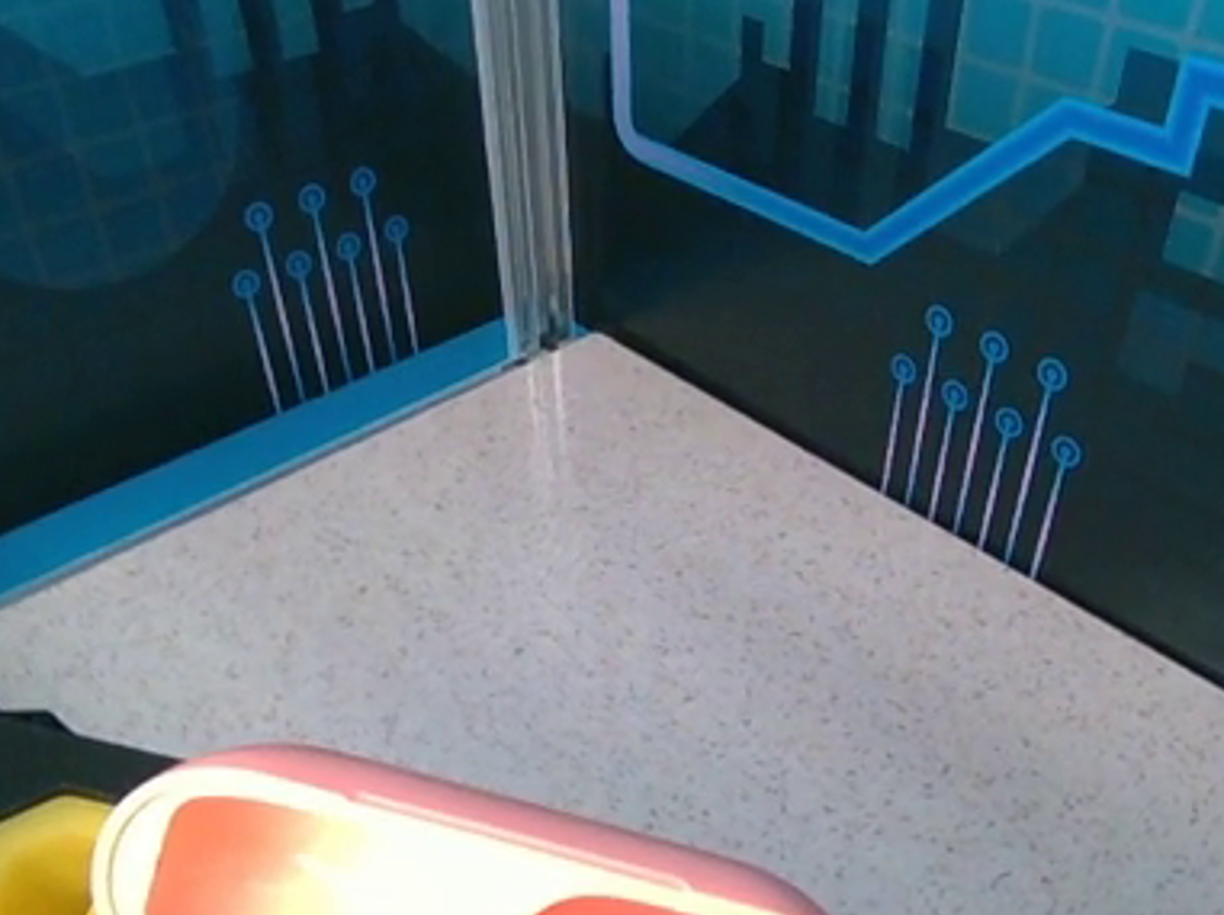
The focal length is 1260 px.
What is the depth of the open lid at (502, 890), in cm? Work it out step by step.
Actual size ≈ 5.3 cm
Edge pixels: (94, 890), (795, 890)
Size in pixels = 795 - 94 = 701 px
Depth = focal length * actual size / size in pixels = 1260 * 5.3 / 701 = 9.5 cm
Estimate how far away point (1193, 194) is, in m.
0.557
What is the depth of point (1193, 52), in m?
0.529
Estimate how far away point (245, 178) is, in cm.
75.0
